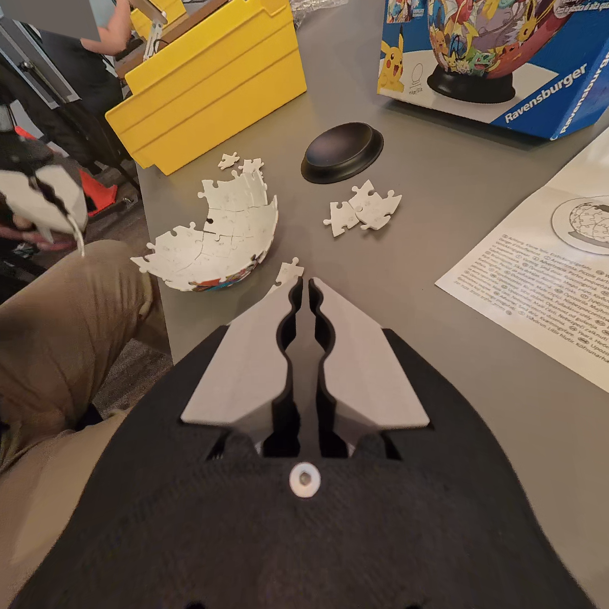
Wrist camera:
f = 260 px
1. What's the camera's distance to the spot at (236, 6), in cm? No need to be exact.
43 cm
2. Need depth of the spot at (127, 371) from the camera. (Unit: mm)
1243 mm
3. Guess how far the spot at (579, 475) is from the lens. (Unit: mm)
106 mm
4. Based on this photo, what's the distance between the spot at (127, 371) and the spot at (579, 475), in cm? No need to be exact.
152 cm
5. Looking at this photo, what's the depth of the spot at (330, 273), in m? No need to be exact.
0.21 m
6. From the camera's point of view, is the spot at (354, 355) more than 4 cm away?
Yep
